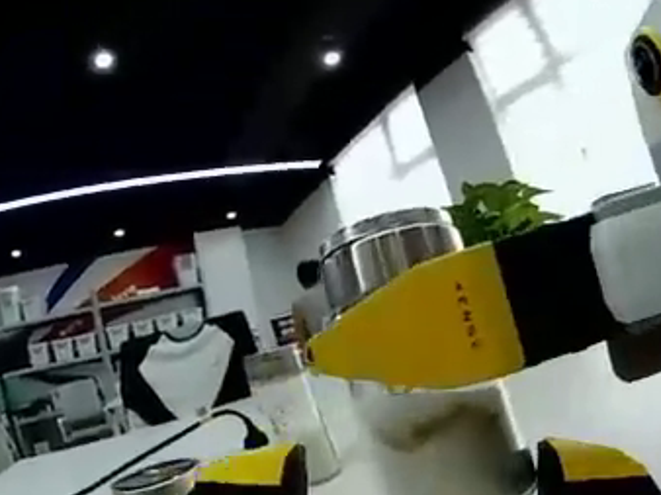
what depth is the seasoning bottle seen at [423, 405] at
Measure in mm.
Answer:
The camera is 95 millimeters from the seasoning bottle seen at [423, 405].
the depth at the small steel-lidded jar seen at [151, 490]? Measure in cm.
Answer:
It's about 12.5 centimeters away.
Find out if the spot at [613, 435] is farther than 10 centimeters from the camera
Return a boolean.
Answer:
true
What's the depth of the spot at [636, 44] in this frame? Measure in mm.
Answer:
Roughly 100 millimeters from the viewpoint.
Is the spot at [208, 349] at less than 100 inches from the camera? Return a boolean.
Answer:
true
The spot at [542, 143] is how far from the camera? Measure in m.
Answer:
Estimated at 2.368 meters.
